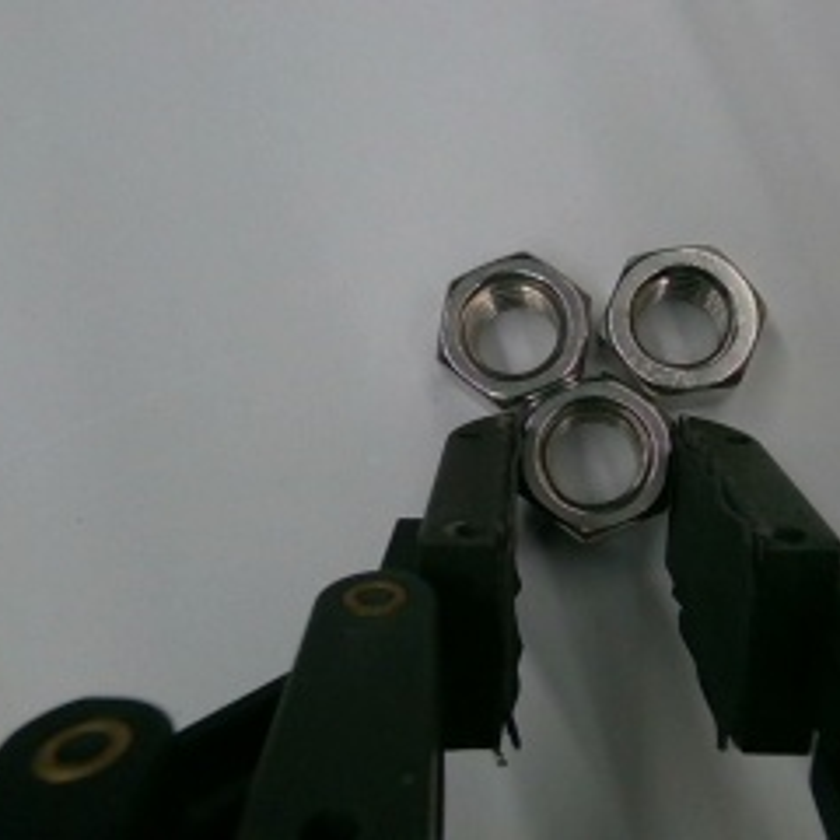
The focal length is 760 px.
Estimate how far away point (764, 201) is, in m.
0.121
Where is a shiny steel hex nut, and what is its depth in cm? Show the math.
Location: (600, 400)
Opposite edges: (596, 379), (596, 537)
Size in pixels = 537 - 379 = 158 px
Real size ≈ 1.9 cm
Distance from the camera = focal length * real size / size in pixels = 760 * 1.9 / 158 = 9.1 cm
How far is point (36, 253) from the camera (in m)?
0.129
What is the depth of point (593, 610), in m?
0.111
